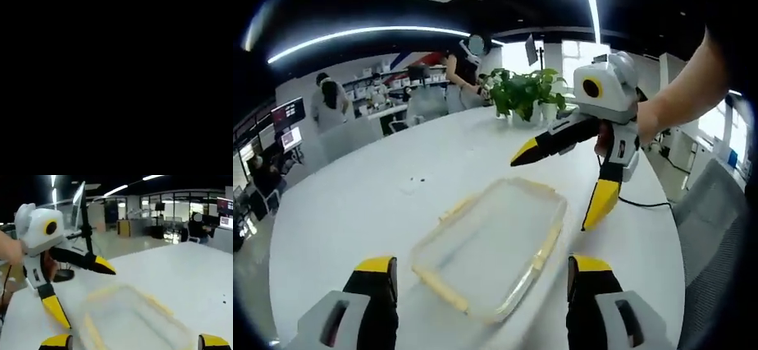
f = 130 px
Between the container at (134, 341) and the spot at (99, 230), the one that lies farther from the camera is the spot at (99, 230).
Between the spot at (69, 200) and the spot at (32, 265), the one that lies farther from the camera is the spot at (69, 200).
Between the spot at (87, 279) and the spot at (66, 196), the one that lies farther from the camera is the spot at (66, 196).
Between the spot at (109, 206) and the spot at (99, 300), the one that lies farther from the camera is the spot at (109, 206).
The container at (134, 341) and the spot at (109, 206) are 18.6 feet apart.
The spot at (66, 196) and the spot at (99, 300) are 18.9 feet apart.
